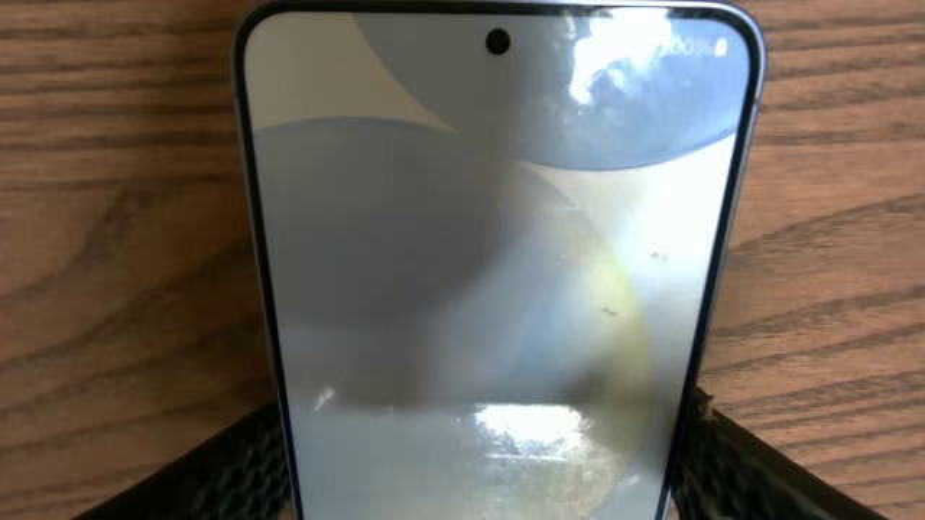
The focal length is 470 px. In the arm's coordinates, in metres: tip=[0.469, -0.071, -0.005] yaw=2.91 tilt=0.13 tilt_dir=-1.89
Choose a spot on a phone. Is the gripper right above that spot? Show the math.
Phone: at (496, 145)
Spot straight below the gripper: (458, 426)
Error right in the picture ≈ 0.005 m
Error up in the picture ≈ 0.057 m
Picture right, in the arm's axes = (cos(yaw), sin(yaw)) = (cos(2.91), sin(2.91)) = (-0.973, 0.230)
Picture up, in the arm's axes = (-sin(yaw), cos(yaw)) = (-0.230, -0.973)
Move = error right × picture right + error up × picture up = 0.005 × (-0.973, 0.230) + 0.057 × (-0.230, -0.973) = (-0.018, -0.054) m
Goal = tip + move = (0.469, -0.071) + (-0.018, -0.054) = (0.451, -0.125) m
Length of the move = √((-0.018)² + (-0.054)²) = 0.057 m
Lined up (within 0.02 m)? 0.057 ≥ 0.02, so no
